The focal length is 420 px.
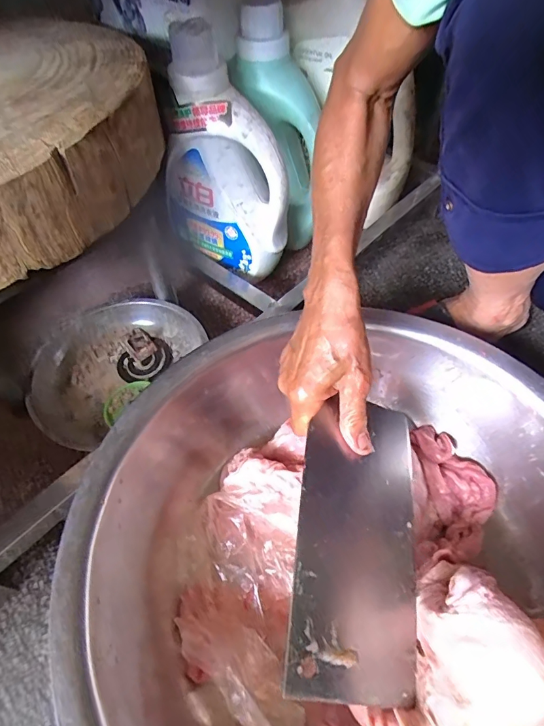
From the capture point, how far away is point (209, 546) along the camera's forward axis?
401mm

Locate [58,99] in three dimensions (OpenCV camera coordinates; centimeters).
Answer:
(-17.8, -22.0, 35.4)

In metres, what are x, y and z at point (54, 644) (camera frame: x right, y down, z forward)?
(-0.141, 0.182, 0.274)

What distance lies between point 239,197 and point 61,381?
320 millimetres

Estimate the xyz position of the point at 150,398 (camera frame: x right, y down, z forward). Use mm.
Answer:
(-109, 32, 382)

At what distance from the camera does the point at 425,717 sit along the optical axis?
10.54 inches

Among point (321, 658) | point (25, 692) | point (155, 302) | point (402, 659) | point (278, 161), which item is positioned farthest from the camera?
point (155, 302)

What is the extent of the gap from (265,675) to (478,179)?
0.378 meters

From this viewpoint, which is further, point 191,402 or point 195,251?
point 195,251

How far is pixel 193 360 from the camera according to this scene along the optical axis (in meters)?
0.403

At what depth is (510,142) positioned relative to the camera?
241mm

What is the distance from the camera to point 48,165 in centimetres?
30.9

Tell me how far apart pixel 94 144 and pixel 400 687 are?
1.510 ft

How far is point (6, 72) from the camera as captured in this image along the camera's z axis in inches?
15.07

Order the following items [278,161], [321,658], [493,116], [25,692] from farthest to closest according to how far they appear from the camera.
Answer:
[278,161] > [25,692] > [321,658] > [493,116]

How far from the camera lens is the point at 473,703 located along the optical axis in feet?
0.781

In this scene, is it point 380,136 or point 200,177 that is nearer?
point 380,136

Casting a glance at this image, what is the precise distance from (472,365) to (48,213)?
0.398 meters

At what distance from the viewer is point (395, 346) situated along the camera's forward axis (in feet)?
1.477

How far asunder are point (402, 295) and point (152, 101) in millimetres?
400

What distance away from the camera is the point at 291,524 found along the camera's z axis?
0.389 metres

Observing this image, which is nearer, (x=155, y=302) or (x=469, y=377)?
(x=469, y=377)

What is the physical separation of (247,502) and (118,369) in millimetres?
260
